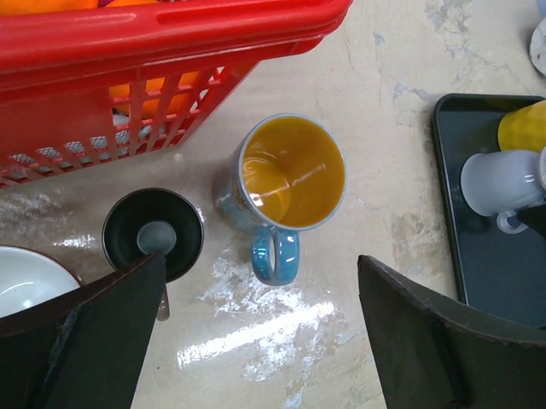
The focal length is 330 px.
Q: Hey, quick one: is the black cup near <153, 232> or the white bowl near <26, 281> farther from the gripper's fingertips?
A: The white bowl
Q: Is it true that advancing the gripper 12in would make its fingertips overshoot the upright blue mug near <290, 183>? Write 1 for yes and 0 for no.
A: 1
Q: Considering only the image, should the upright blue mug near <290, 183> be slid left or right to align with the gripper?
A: Left
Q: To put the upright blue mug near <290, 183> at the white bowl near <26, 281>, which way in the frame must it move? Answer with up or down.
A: Down
